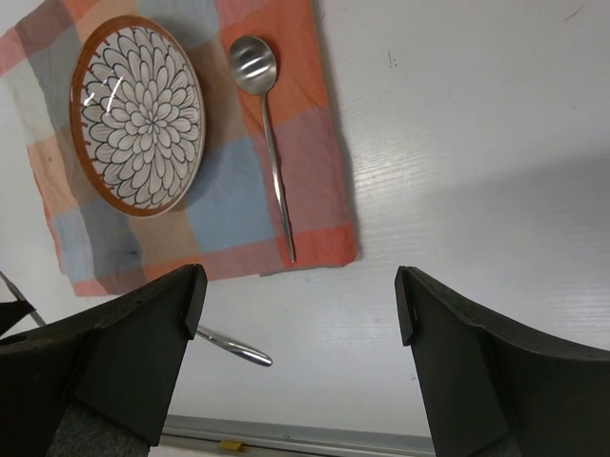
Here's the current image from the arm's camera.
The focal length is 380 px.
The fingertips would come level with the shiny steel utensil located at (x=253, y=64) after a forward move of 9.6 inches.
Ignoring sideways offset, the plate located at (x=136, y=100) is ahead of the fingertips along the approach axis by 11.7 inches.
The left/right displacement of the plate relative to the tool tip is 7.7 inches left.
The lateral shift required before the jaws line up with the shiny steel utensil located at (x=253, y=64) is 2.0 inches left.
